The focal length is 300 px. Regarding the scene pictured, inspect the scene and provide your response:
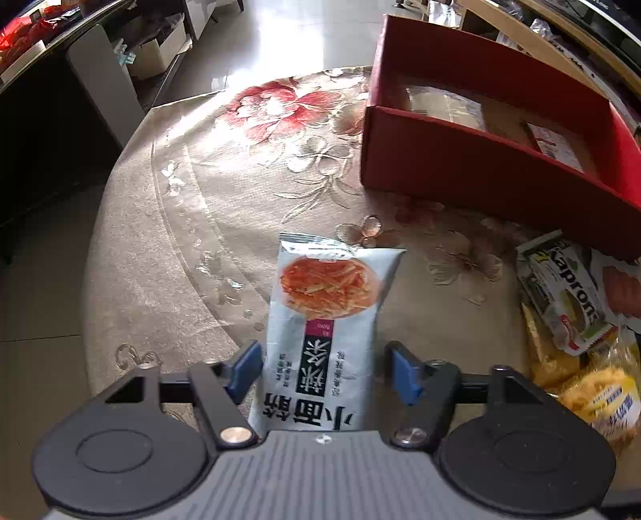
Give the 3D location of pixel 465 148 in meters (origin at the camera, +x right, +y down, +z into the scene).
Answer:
(0.076, -0.069, 0.136)

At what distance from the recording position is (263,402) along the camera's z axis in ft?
0.429

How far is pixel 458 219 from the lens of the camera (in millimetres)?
182

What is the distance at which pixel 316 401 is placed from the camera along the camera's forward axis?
0.127 meters

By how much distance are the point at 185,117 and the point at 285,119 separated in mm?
97

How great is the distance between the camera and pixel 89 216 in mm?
418

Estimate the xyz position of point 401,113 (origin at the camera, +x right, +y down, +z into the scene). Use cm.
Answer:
(3.9, -8.2, 12.9)

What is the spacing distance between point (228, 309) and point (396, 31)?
0.277 m

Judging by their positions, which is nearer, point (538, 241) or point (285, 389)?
point (285, 389)

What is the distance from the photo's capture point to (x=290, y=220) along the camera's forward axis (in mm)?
183

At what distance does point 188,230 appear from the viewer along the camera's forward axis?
0.598 ft

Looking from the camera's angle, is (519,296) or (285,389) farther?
(519,296)

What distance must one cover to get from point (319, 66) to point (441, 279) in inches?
32.23

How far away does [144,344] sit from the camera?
0.511ft

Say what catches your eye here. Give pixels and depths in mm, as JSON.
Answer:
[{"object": "red box", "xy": [481, 160], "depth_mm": 140}, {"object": "floral cloth", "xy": [200, 200], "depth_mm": 191}]

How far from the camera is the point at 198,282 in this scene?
16.9 cm

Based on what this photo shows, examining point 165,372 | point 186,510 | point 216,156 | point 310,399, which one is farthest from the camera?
point 216,156

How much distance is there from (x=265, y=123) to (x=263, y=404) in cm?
20.5
